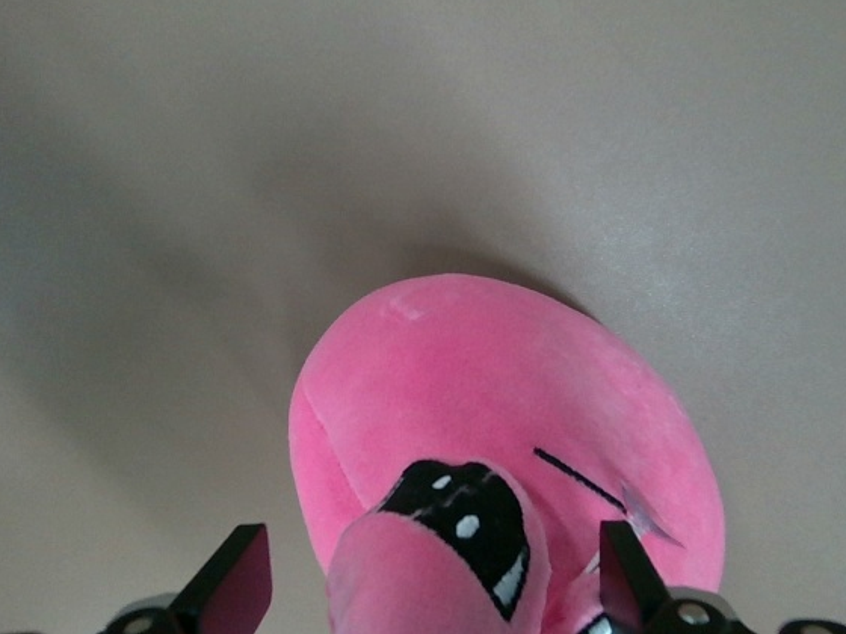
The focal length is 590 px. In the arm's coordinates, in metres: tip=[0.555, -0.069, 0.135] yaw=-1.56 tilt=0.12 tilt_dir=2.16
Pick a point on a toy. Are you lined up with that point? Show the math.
Toy: pixel (485, 397)
Going straight down, the gripper lands at: (477, 389)
Error right in the picture ≈ 0.013 m
Error up in the picture ≈ 0.032 m
Picture right, in the arm's axes = (cos(yaw), sin(yaw)) = (cos(-1.56), sin(-1.56)) = (0.011, -1.000)
Picture up, in the arm's axes = (-sin(yaw), cos(yaw)) = (1.000, 0.011)
Move = error right × picture right + error up × picture up = 0.013 × (0.011, -1.000) + 0.032 × (1.000, 0.011) = (0.032, -0.013) m
New position = tip + move = (0.555, -0.069) + (0.032, -0.013) = (0.587, -0.082) m
Distance to move = √(0.032² + (-0.013)²) = 0.035 m
Lined up (within 0.02 m)? 0.035 ≥ 0.02, so no
